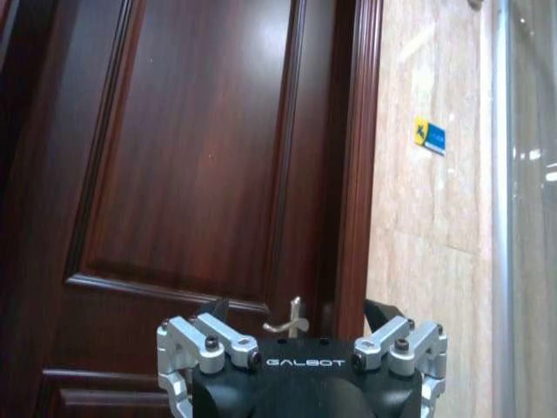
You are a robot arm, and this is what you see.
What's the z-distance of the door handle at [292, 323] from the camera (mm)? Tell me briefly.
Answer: 725 mm from the camera.
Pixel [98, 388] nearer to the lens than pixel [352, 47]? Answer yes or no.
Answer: yes
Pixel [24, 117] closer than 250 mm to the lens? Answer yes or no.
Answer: no
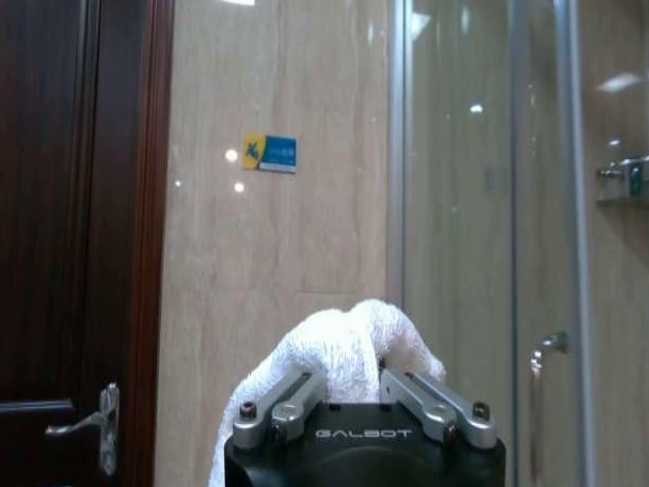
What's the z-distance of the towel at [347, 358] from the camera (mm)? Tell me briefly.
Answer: 166 mm from the camera.
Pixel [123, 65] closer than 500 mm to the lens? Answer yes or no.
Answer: no
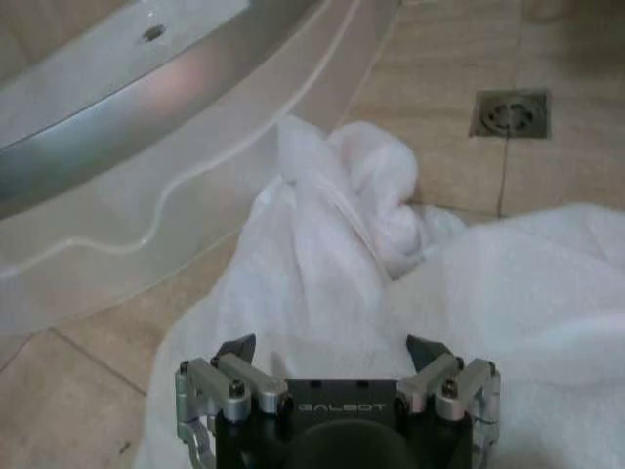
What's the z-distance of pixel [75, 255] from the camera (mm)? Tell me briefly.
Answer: 408 mm from the camera.
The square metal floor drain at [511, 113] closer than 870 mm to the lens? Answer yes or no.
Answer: yes
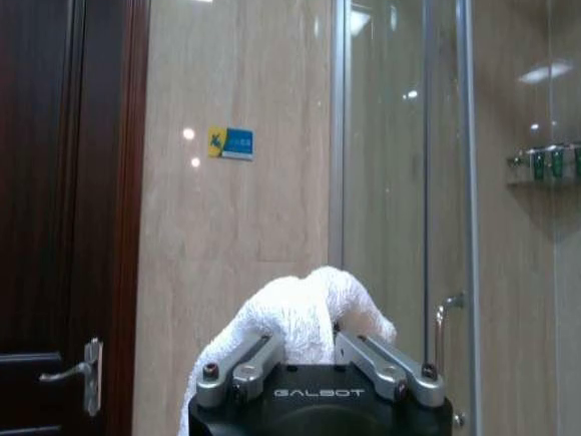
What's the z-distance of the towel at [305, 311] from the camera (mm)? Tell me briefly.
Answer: 172 mm from the camera.
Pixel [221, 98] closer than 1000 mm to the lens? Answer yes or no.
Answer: yes
